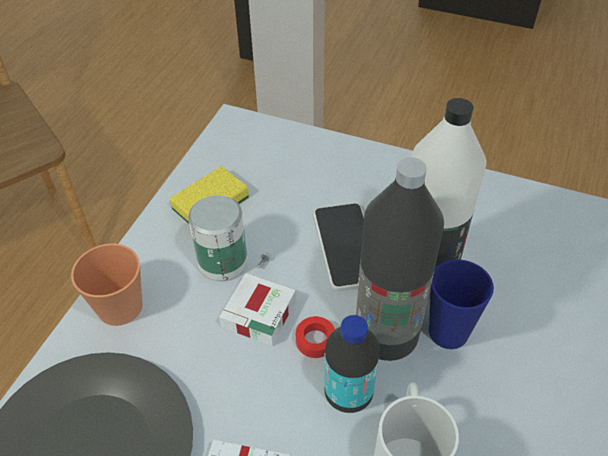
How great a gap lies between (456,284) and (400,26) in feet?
7.596

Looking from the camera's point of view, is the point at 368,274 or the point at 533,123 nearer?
the point at 368,274

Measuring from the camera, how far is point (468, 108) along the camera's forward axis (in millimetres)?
733

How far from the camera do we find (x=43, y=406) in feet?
2.725

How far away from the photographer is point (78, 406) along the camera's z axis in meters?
0.834

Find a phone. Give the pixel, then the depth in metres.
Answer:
[341, 242], 1.002 metres

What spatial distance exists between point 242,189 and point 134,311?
0.265 metres

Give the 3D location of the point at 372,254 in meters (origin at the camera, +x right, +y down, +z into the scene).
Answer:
(0.076, 0.029, 0.736)

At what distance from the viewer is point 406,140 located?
2.453 meters

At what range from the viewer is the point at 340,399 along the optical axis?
2.649ft

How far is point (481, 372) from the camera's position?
2.838 feet

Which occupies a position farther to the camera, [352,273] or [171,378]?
[352,273]

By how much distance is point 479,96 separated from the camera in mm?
2620

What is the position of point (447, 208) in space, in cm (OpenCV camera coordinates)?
(17.3, -2.3, 79.7)

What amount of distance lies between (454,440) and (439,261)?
0.250 meters

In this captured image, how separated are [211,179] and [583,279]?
58.6 centimetres

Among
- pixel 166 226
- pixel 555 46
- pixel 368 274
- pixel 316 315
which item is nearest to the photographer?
pixel 368 274

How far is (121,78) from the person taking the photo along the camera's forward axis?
2726mm
